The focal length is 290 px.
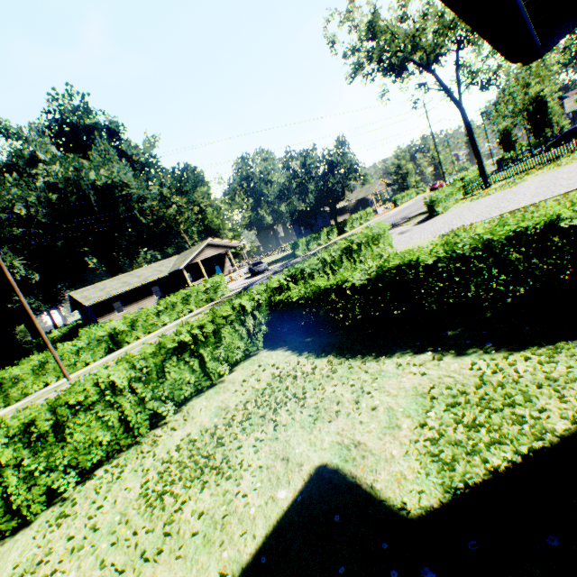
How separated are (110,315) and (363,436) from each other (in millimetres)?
38300

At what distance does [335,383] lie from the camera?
21.3 feet

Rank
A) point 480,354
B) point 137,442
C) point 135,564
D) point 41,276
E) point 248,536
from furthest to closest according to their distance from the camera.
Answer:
point 41,276 > point 137,442 > point 480,354 > point 135,564 > point 248,536

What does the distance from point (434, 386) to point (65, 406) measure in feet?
25.1

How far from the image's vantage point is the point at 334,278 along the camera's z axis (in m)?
8.66

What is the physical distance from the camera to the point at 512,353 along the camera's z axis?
15.4 feet

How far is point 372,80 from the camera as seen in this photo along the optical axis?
30.7m

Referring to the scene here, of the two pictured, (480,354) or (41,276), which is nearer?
(480,354)

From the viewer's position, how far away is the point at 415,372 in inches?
214

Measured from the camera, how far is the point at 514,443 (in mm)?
3225

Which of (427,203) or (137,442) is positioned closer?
(137,442)

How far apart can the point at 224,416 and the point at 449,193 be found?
28.5m

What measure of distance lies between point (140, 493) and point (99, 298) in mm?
34401

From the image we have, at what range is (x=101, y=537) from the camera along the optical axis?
4852 millimetres

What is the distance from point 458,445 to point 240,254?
6971 centimetres

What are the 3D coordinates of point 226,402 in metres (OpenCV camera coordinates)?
(-1.64, 3.04, 7.68)

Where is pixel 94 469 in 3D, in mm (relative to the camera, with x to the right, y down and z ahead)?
(-4743, 4413, 7043)

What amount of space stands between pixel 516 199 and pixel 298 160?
117 feet

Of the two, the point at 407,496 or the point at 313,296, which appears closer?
the point at 407,496

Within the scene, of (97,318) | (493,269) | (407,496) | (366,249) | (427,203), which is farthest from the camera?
(97,318)

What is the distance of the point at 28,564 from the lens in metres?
4.91

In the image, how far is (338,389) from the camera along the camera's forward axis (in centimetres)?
619

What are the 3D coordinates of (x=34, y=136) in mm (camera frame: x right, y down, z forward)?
(-38926, -23300, 44250)
